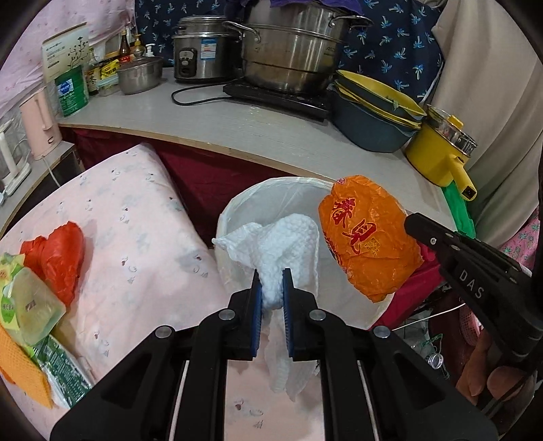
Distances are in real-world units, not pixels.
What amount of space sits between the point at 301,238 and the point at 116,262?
0.793 feet

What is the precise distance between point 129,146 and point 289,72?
459 millimetres

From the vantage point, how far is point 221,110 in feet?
1.438

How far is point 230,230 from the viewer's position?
0.876ft

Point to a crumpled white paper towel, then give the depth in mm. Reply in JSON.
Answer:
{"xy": [278, 244], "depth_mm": 124}

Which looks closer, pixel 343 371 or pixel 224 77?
pixel 343 371

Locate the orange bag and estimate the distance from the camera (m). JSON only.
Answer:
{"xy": [367, 237], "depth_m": 0.186}

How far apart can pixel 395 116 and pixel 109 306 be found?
21.88 inches

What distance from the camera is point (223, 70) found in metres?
0.557

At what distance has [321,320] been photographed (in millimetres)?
74

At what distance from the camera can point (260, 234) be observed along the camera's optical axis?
0.428 ft

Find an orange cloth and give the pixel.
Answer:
[20,366]

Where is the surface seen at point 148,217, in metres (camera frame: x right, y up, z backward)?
(-0.176, 0.004, -0.261)

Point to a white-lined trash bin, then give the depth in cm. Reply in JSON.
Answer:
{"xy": [238, 207], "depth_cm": 28.6}

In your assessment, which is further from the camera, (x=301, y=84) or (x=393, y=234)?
(x=301, y=84)

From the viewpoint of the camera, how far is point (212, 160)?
493mm

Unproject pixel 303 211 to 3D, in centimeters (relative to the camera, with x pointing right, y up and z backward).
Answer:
(5.6, 1.6, -37.2)

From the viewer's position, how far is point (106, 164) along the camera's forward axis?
317 mm

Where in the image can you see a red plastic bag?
(58,258)

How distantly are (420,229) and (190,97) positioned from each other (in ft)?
1.997

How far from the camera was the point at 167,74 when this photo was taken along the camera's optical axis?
676 millimetres

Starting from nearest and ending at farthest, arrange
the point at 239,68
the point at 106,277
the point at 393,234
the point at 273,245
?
the point at 273,245 < the point at 393,234 < the point at 106,277 < the point at 239,68
